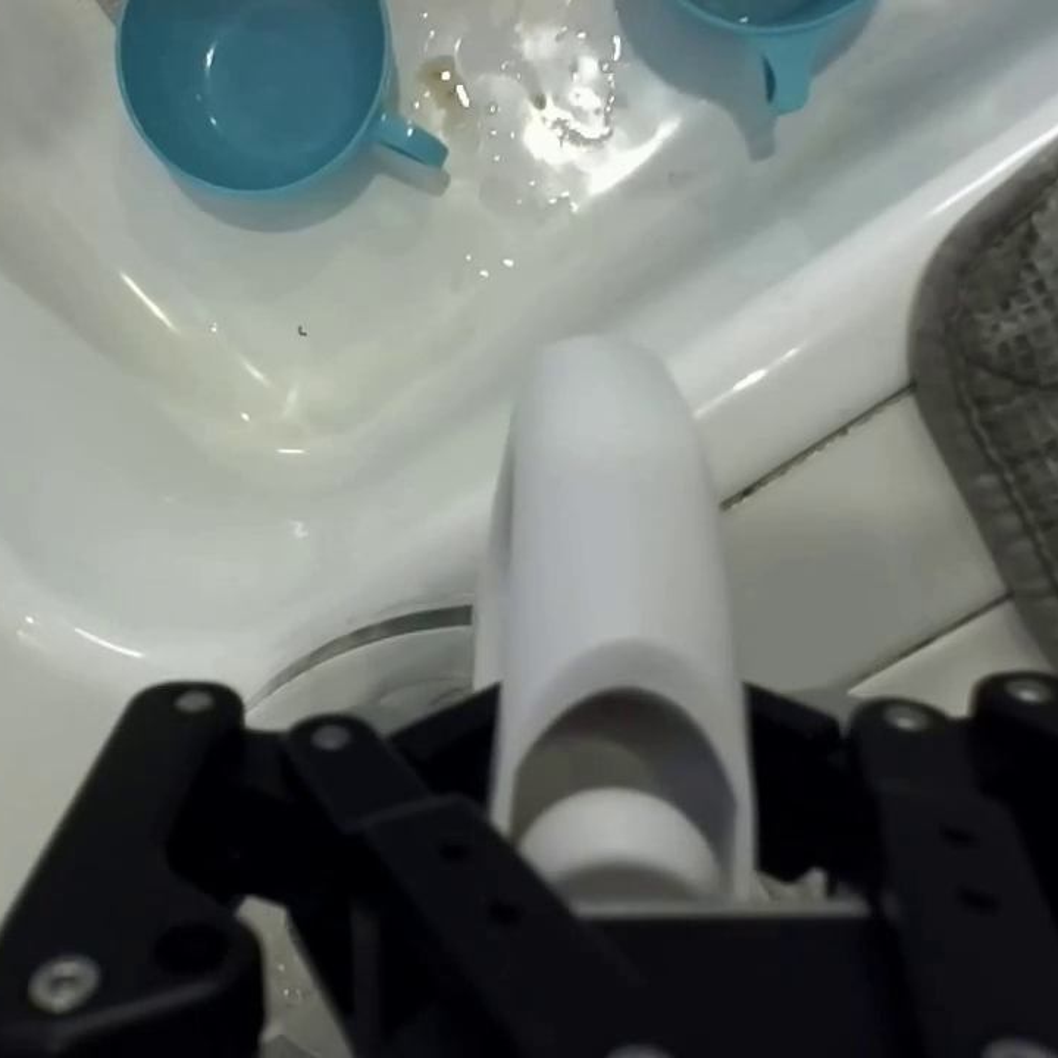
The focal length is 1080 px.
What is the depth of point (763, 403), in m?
0.250
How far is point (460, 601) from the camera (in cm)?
26.7
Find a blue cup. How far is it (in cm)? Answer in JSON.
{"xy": [253, 75], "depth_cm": 41.3}
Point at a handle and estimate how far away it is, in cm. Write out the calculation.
Position in the image: (403, 137)
Endpoints: (375, 122), (446, 158)
Size in the image = sqrt((446 - 375)**2 + (158 - 122)**2) = 80 px
Actual size ~ 2.8 cm
Distance from the camera = focal length * actual size / size in the image = 1080 * 2.8 / 80 = 37.8 cm
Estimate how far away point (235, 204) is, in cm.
43.9
